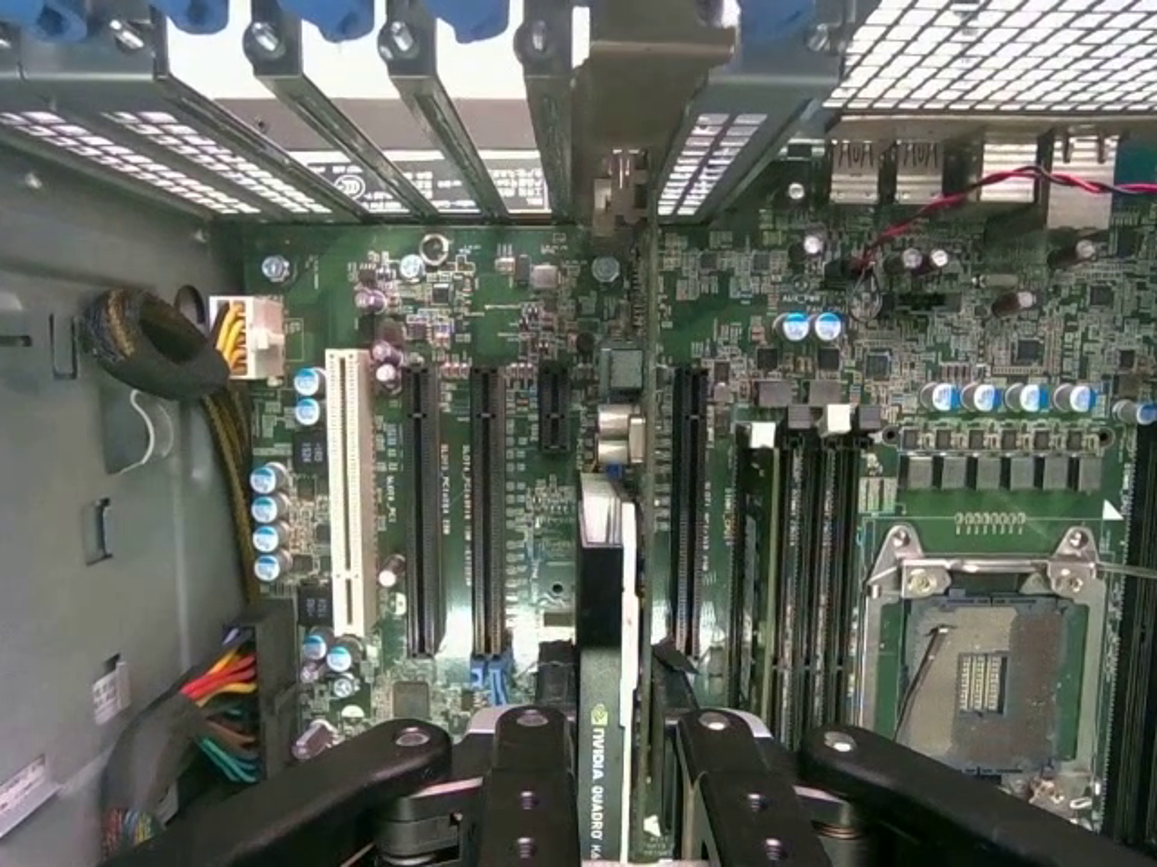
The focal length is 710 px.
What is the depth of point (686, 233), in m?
0.214
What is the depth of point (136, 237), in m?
0.176
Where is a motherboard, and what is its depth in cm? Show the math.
Pixel: (874, 452)
Edges: (256, 491), (1128, 515)
Apparent size = sqrt((1128 - 256)^2 + (515 - 491)^2) = 872 px
Physical size ≈ 27.0 cm
Depth = focal length * physical size / apparent size = 710 * 27.0 / 872 = 22.0 cm
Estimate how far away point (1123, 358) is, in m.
0.214
